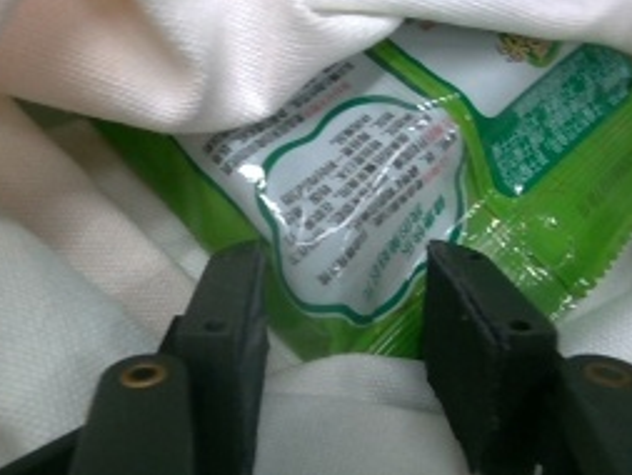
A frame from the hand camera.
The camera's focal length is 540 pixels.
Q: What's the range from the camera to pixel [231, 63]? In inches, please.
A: 3.9
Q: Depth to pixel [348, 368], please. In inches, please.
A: 4.2
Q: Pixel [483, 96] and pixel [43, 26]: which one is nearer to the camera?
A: pixel [43, 26]
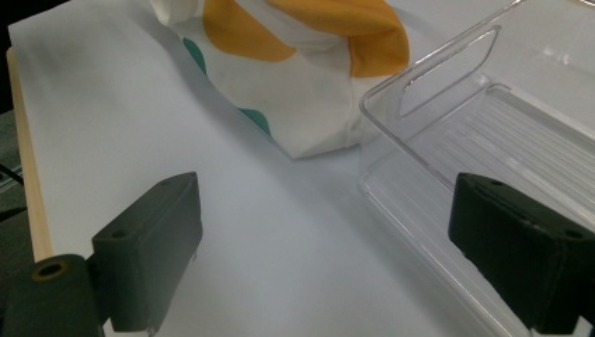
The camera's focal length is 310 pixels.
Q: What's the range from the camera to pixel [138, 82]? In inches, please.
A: 12.5
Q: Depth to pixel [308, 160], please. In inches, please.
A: 9.2
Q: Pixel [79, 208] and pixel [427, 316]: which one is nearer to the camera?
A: pixel [427, 316]
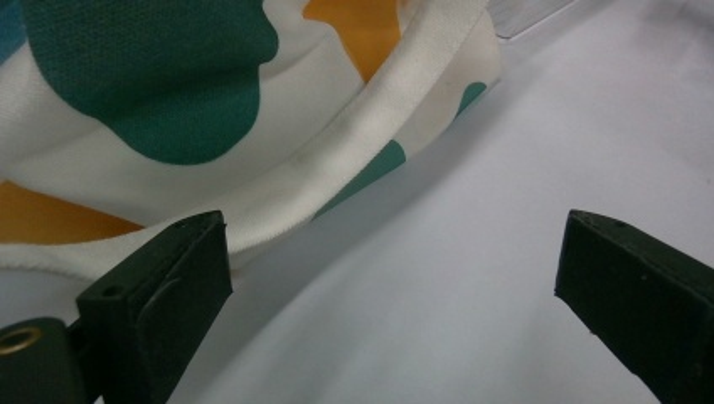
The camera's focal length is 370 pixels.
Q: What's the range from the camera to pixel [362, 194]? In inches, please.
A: 7.7
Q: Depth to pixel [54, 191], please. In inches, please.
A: 4.1
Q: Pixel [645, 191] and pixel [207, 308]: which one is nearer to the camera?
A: pixel [207, 308]
